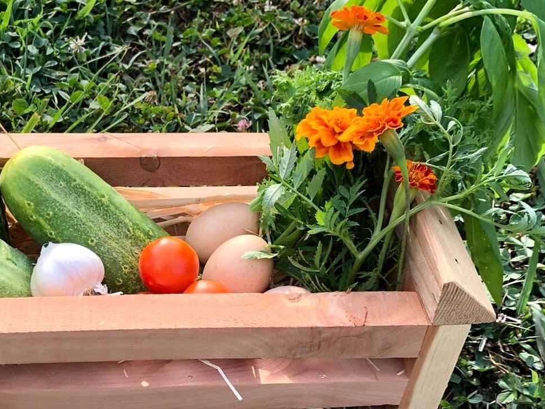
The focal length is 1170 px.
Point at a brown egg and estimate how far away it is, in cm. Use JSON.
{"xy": [239, 267], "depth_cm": 92.0}
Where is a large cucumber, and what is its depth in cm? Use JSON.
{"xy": [77, 211], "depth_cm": 92.9}
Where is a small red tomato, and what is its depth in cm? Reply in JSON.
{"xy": [168, 265], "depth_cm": 90.3}
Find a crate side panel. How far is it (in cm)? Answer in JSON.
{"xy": [153, 330], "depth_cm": 82.1}
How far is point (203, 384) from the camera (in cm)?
85.9
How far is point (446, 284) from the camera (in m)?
0.811
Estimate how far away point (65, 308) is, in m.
0.825
